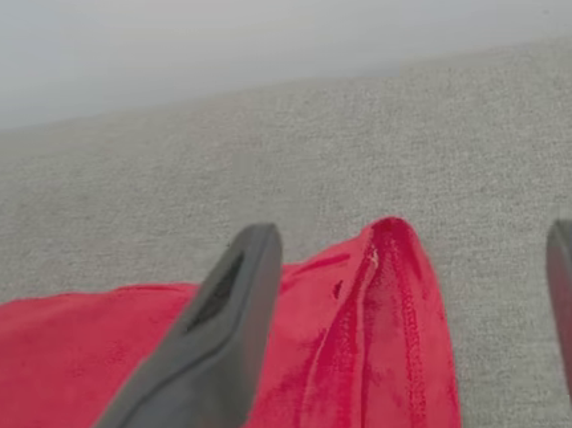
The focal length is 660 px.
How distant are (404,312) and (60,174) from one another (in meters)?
0.24

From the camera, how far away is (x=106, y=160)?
0.41m

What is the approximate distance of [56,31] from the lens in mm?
586

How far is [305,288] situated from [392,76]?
16.7 centimetres

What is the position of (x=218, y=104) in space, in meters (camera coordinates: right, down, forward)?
(-0.041, -0.068, 0.414)

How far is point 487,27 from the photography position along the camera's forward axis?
52.8 cm

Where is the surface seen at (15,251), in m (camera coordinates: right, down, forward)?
(-0.135, 0.017, 0.366)

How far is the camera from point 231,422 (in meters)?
0.09

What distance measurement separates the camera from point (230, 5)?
0.55 m

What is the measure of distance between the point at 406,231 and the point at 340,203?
1.83 inches

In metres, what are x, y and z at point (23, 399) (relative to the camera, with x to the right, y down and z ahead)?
(-0.102, 0.072, 0.290)

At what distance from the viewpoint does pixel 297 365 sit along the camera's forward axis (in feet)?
0.81

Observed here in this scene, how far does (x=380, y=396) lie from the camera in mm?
231

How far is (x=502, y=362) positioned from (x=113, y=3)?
455 mm

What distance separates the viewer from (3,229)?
386mm

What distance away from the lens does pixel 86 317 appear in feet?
1.00

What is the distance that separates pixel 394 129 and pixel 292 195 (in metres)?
0.07
